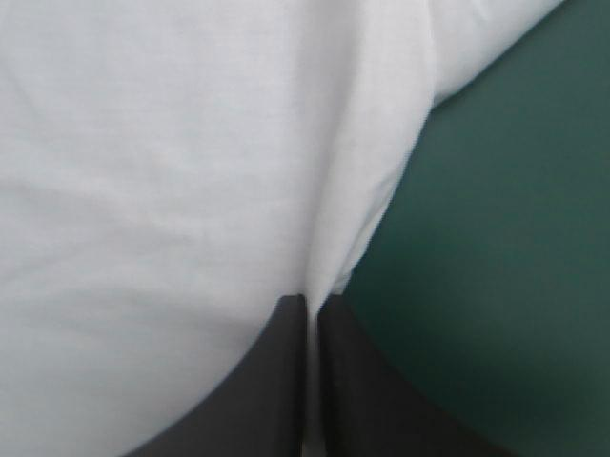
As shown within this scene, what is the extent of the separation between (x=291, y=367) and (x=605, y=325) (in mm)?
86

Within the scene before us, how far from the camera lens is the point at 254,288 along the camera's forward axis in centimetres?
13.4

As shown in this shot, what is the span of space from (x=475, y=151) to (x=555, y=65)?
0.031 metres

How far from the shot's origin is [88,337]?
0.140m

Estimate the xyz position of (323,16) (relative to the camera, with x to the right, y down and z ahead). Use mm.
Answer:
(6, -56, 139)

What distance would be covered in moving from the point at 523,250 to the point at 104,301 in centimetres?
11.9

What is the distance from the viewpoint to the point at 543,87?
0.127 meters

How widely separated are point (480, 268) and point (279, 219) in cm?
5.6

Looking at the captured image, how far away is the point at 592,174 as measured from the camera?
0.123m

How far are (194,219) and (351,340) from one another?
0.065 meters

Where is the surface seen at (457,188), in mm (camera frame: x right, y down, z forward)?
(41, -5, 128)

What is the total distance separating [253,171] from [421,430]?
0.089m

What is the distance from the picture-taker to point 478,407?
0.401 ft

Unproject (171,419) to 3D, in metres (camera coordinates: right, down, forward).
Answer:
(-0.037, 0.060, 0.134)

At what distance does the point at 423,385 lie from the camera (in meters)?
0.125

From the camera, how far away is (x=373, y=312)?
12.9cm

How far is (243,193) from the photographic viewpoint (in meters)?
0.137

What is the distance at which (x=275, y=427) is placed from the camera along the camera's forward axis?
66 mm
